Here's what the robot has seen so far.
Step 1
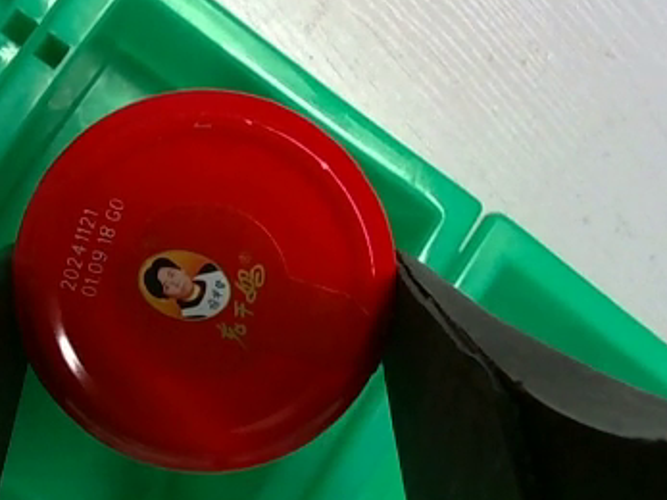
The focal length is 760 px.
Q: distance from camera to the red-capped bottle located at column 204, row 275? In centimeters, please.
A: The red-capped bottle located at column 204, row 275 appears at a camera distance of 12.1 centimeters.
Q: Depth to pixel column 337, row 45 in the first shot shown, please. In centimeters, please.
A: The camera is separated from pixel column 337, row 45 in the first shot shown by 27.4 centimeters.
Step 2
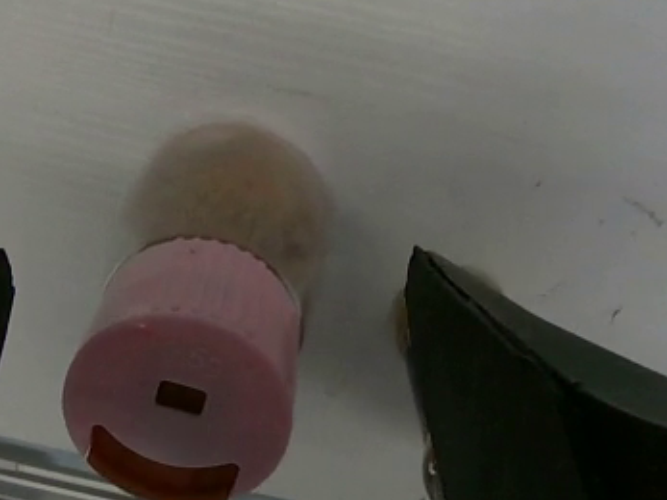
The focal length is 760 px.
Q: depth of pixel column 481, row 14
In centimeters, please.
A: The camera is separated from pixel column 481, row 14 by 21.9 centimeters.
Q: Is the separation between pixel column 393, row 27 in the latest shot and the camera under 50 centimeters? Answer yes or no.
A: yes
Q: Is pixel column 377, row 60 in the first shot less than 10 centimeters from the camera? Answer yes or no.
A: no
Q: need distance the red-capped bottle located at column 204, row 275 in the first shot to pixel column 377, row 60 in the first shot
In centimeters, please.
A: The red-capped bottle located at column 204, row 275 in the first shot and pixel column 377, row 60 in the first shot sit about 17.9 centimeters from each other.
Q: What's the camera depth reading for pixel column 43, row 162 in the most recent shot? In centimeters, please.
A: The distance between the lens and pixel column 43, row 162 in the most recent shot is 23.4 centimeters.
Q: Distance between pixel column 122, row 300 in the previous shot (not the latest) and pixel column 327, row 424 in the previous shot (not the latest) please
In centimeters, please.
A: Straight-line distance, pixel column 122, row 300 in the previous shot (not the latest) to pixel column 327, row 424 in the previous shot (not the latest): 4.1 centimeters.
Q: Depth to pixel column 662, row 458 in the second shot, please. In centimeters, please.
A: The distance between the camera and pixel column 662, row 458 in the second shot comes out to 6.6 centimeters.
